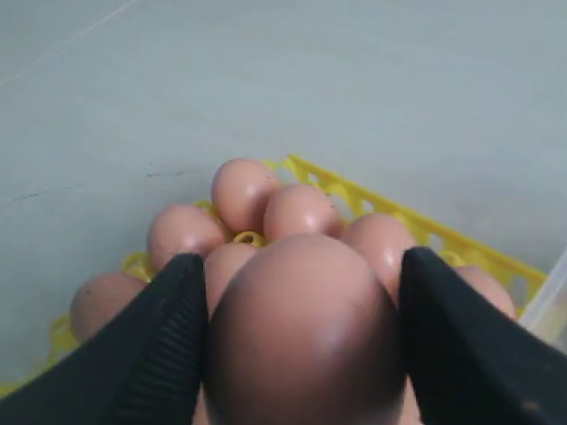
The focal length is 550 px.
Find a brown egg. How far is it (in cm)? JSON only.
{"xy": [302, 354], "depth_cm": 9.5}
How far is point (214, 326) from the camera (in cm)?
10.9
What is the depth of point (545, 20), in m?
0.47
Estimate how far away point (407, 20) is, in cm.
53.6
